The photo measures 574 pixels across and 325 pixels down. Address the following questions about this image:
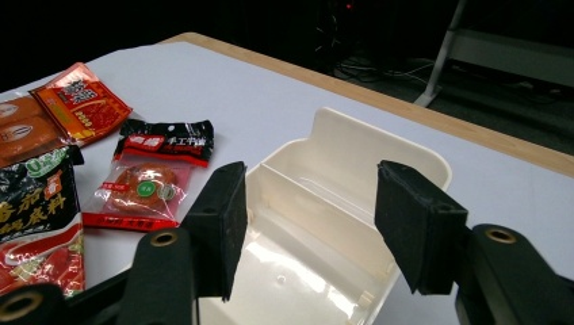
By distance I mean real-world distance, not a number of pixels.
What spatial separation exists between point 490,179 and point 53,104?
22.31 inches

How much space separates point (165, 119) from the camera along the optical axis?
0.405 metres

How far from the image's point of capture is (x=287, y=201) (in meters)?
0.261

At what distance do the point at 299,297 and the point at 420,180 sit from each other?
0.578 feet

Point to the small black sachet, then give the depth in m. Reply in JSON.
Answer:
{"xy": [157, 174], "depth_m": 0.302}

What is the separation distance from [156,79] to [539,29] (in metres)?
1.869

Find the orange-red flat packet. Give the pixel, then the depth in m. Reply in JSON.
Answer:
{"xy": [80, 98], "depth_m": 0.426}

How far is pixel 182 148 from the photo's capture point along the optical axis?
1.126 feet

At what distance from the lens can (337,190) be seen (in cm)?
29.5

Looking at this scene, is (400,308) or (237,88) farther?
(237,88)

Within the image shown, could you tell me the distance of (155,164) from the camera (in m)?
0.316

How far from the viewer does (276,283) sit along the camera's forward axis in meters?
0.235

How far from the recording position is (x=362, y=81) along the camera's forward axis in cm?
182.3

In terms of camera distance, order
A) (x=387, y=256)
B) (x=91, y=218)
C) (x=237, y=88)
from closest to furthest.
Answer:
(x=387, y=256) < (x=91, y=218) < (x=237, y=88)

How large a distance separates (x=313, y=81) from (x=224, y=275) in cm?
47.2

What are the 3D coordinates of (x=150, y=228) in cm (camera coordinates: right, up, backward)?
(-12.4, -5.9, -26.8)

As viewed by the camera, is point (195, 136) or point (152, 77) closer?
point (195, 136)

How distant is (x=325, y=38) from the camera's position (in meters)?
1.834

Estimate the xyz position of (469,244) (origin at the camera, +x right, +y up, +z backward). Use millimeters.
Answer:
(42, -18, -67)
